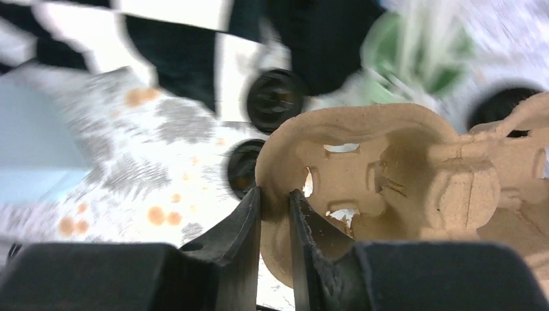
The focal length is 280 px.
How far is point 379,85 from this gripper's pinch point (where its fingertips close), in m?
0.219

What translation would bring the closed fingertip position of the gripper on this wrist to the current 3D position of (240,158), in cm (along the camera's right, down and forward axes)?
(-4.8, -1.9, 22.2)

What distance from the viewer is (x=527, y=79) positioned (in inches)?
15.90

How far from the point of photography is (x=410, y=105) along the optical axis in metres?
0.127

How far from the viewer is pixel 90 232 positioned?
0.568m

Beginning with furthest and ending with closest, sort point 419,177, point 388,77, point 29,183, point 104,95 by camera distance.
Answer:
point 104,95, point 29,183, point 388,77, point 419,177

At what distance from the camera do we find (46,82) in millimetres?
619

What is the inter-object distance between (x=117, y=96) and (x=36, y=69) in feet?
0.775

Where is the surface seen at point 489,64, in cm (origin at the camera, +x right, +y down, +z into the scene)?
(32.0, -14.2, 41.7)

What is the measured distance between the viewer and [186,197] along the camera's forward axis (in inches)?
20.53

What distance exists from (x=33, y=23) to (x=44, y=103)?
0.675 feet

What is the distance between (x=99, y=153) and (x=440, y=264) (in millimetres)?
666

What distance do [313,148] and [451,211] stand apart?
0.072 metres

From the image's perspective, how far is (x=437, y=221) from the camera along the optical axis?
5.02 inches

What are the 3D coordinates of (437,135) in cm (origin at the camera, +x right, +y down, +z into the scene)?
(7.1, -1.0, 12.3)

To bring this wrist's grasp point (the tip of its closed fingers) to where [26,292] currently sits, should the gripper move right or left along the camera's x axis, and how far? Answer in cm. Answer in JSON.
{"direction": "left", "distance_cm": 2.6}

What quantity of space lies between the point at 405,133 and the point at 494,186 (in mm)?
43

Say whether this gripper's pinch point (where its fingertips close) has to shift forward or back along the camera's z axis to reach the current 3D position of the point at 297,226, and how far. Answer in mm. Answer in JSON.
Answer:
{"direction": "back", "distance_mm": 54}

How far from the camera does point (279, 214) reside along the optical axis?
0.143m

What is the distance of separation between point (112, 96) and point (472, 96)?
25.86 inches

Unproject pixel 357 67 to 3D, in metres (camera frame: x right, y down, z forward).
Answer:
(0.114, -0.131, 0.399)

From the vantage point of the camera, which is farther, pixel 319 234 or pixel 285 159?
pixel 285 159

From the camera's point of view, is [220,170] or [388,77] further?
[220,170]

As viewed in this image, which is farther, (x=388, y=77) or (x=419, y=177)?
(x=388, y=77)

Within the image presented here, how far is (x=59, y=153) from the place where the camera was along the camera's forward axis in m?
0.532

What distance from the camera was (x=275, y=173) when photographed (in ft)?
0.454

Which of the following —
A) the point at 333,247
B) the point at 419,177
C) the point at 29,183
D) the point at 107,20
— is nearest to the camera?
the point at 333,247
